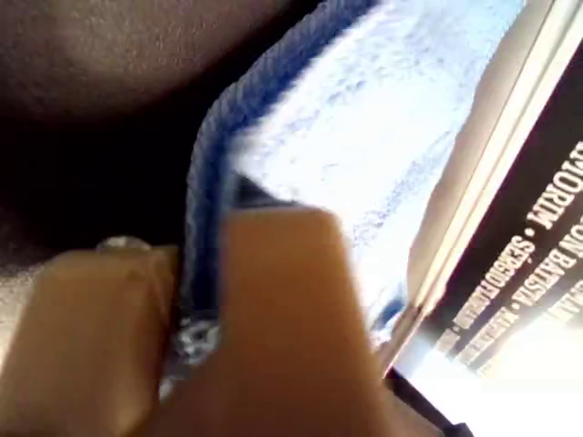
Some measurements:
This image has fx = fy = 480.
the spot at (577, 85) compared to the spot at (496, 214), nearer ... The spot at (577, 85)
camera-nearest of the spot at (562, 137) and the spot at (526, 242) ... The spot at (562, 137)
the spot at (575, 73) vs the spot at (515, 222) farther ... The spot at (515, 222)
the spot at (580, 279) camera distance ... 56.2 cm
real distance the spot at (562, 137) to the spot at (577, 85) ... 6.1 cm
